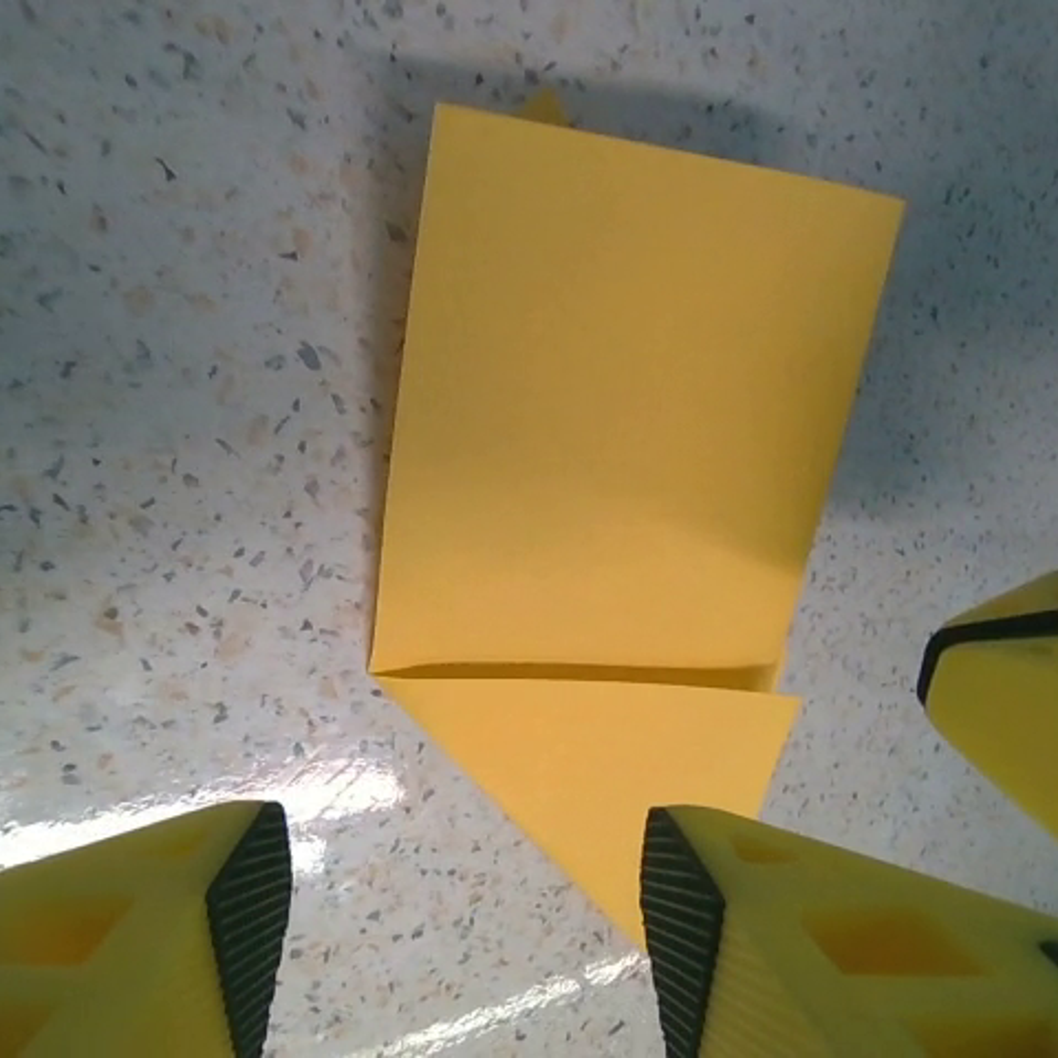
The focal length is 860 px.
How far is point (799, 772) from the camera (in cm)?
24.3
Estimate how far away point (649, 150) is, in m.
0.144
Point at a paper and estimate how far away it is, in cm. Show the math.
Pixel: (620, 419)
Edge pixels: (528, 827), (671, 152)
Span in pixels = √((671 − 528)² + (827 − 152)²) = 690 px
Real span ≈ 13.5 cm
Distance = focal length × real span ÷ span in pixels = 860 × 13.5 ÷ 690 = 16.8 cm
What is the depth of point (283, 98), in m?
0.132
